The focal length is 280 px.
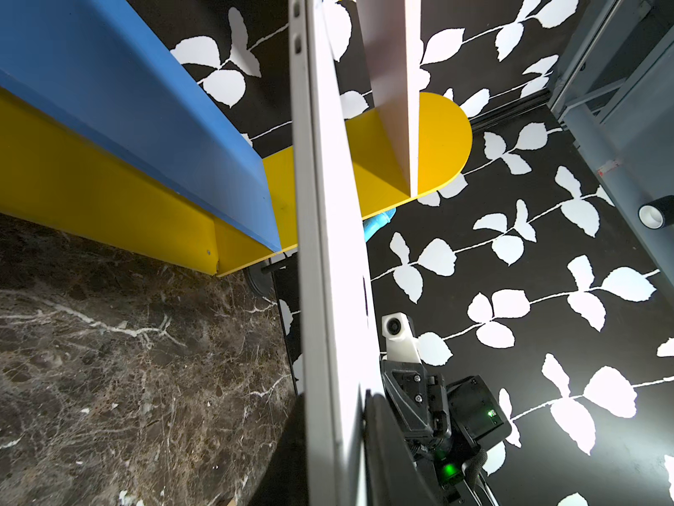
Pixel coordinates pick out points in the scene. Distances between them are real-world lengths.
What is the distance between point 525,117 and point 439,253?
480 mm

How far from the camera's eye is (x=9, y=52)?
177mm

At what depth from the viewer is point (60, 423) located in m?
0.262

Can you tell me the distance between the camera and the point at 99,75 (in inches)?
9.46

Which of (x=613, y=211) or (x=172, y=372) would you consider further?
(x=613, y=211)

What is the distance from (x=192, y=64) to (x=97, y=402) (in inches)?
19.57

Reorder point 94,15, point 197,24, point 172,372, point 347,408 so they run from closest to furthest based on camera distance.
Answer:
point 347,408 < point 94,15 < point 172,372 < point 197,24

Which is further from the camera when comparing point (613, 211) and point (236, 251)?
point (613, 211)

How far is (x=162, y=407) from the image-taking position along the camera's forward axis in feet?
1.188

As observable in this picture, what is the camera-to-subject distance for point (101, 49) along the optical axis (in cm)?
25.2

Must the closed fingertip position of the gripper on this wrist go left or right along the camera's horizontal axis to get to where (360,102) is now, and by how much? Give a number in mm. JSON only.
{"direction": "right", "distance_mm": 55}

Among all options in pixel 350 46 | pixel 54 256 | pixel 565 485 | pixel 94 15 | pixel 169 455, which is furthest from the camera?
pixel 565 485

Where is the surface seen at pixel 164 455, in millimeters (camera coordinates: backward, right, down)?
(-346, -204, 225)

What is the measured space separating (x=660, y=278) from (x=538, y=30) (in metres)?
0.622

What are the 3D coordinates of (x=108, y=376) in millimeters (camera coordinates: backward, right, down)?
(-314, -246, 124)

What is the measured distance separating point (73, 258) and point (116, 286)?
54 mm

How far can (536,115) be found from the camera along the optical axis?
33.12 inches

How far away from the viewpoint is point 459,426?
1.132 feet

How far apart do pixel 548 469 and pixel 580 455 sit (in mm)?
75

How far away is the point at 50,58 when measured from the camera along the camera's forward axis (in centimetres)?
20.2

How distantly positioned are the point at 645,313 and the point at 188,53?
109.6 centimetres

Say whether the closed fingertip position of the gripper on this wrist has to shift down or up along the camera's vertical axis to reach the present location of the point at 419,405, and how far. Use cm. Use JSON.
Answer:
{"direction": "down", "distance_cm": 9.9}

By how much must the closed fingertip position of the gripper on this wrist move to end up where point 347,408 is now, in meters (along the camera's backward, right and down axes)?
(0.023, 0.001, -0.011)

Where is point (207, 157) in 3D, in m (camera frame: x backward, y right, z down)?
(-0.375, -0.171, -0.119)

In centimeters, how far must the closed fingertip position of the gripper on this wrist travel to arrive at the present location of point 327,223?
5.8

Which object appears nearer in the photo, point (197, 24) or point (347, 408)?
point (347, 408)

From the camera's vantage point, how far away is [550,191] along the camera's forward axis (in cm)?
78.0
